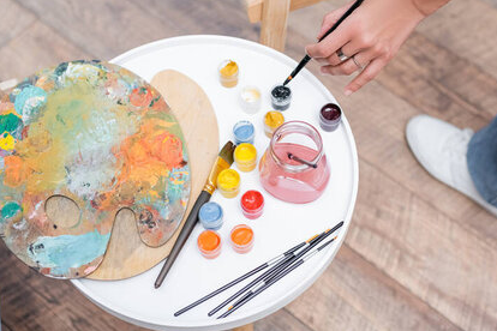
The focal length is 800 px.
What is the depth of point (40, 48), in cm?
150.4
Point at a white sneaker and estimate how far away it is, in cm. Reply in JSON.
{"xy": [449, 158], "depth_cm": 137.9}
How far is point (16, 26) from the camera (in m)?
1.53
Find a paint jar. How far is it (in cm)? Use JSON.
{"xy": [294, 163], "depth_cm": 93.4}
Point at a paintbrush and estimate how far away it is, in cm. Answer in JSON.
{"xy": [195, 210], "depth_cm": 95.1}
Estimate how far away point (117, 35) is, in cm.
152.3
